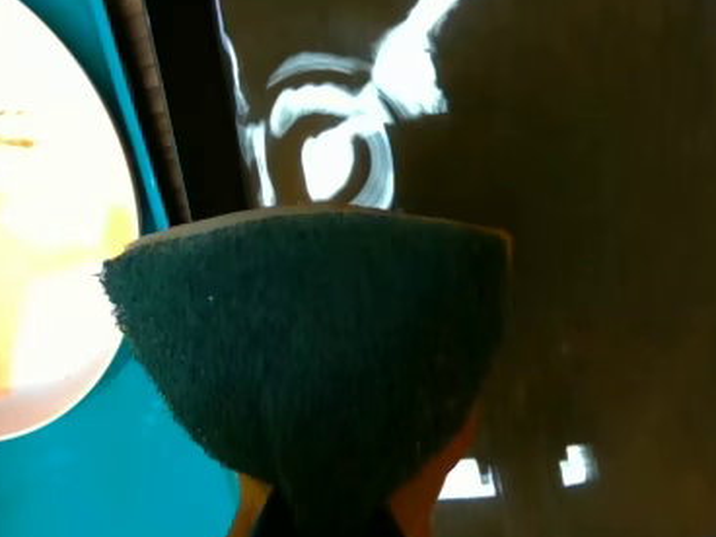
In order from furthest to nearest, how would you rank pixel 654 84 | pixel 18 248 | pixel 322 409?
pixel 18 248 > pixel 654 84 > pixel 322 409

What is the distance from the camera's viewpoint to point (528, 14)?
0.675 ft

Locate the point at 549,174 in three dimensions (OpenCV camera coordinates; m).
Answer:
(0.064, -0.032, 0.217)

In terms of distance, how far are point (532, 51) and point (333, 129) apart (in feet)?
0.227

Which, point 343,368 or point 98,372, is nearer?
point 343,368

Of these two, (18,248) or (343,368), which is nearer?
(343,368)

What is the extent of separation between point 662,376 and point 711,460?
38 mm

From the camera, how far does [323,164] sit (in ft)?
0.739

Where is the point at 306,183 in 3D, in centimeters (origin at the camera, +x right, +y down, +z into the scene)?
(-1.9, -3.0, 22.8)

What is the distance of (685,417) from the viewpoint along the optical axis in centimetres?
23.2

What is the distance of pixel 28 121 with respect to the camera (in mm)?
230

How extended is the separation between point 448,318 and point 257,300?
0.080 ft

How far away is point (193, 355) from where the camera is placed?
0.080m

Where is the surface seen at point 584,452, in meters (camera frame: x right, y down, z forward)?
(0.085, 0.069, 0.240)

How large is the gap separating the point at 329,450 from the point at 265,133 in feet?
0.548

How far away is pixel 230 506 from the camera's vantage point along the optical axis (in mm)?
265

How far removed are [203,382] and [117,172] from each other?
6.73 inches

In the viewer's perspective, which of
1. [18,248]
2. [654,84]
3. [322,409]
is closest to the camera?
[322,409]

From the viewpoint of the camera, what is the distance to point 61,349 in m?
0.253

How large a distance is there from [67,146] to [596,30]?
7.37 inches

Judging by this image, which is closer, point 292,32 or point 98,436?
point 292,32

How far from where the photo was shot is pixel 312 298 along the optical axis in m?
0.078

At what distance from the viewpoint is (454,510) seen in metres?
0.253
